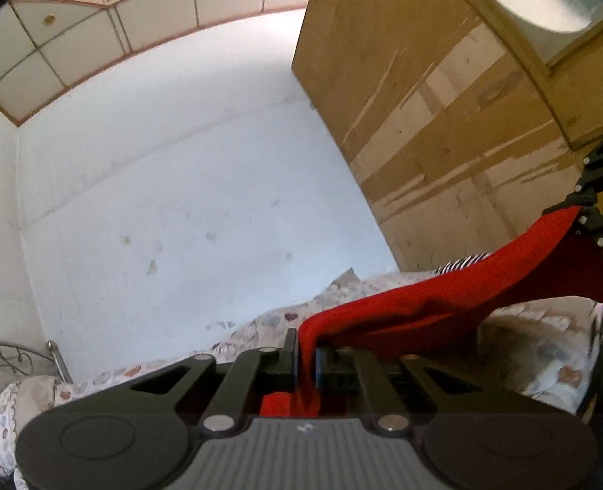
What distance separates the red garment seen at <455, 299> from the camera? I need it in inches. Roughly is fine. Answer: 6 inches
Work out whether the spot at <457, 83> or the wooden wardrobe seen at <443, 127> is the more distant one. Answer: the wooden wardrobe seen at <443, 127>
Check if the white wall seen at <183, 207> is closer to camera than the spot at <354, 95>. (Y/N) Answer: N
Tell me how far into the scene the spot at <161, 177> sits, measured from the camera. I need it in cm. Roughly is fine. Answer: 171 centimetres
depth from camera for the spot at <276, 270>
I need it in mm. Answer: 1712 millimetres
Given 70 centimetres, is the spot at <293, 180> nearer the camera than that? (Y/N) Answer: N
